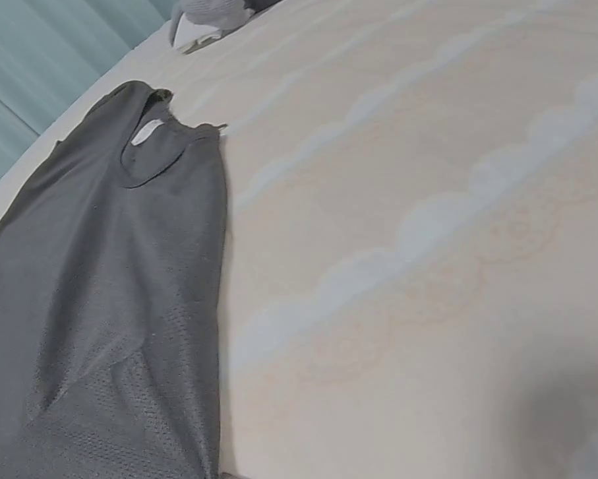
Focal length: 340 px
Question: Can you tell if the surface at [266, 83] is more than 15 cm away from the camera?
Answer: Yes

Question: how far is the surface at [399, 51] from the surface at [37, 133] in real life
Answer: 176.6 cm

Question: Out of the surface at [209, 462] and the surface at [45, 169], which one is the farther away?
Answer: The surface at [45, 169]

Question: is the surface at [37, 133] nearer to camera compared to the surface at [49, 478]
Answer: No

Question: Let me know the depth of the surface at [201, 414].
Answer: 8.8 cm

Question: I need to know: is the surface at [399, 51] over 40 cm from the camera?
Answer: No

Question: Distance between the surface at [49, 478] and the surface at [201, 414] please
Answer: 7.8 cm

